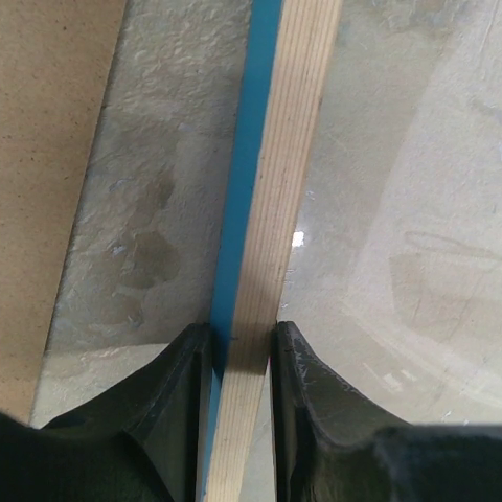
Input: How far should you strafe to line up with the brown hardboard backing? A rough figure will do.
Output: Left by 5 cm.
